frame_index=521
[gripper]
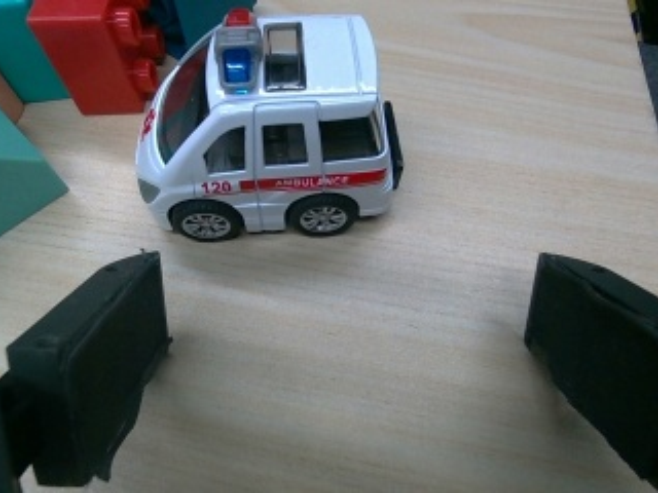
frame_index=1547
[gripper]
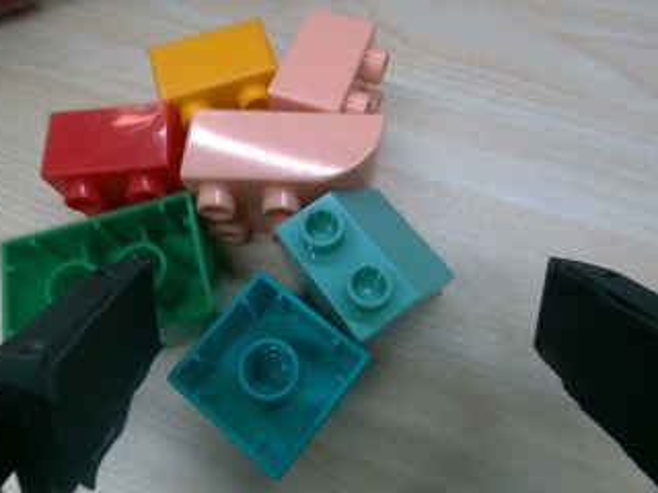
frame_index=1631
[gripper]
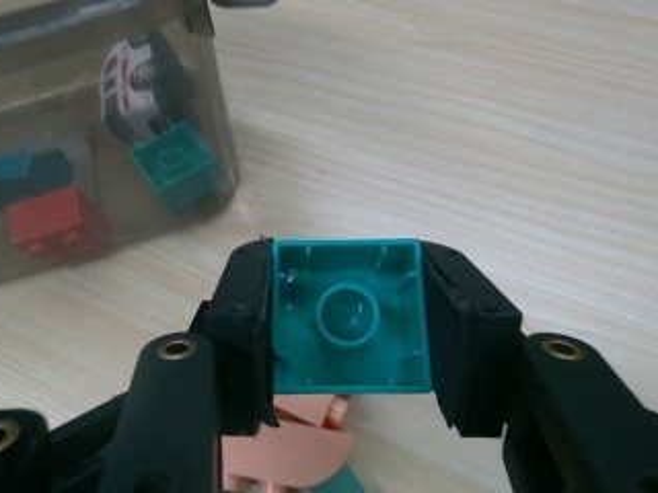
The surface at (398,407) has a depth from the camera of 0.184 m.
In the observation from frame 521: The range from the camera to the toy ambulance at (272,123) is 0.087 m.
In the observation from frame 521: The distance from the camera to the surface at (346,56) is 0.090 m.
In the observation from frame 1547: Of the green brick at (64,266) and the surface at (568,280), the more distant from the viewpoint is the green brick at (64,266).
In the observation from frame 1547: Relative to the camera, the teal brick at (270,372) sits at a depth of 0.100 m.
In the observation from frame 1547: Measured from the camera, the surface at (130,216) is 0.109 m away.
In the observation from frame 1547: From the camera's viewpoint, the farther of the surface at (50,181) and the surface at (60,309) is the surface at (50,181).
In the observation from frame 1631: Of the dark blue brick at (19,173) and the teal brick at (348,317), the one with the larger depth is the dark blue brick.
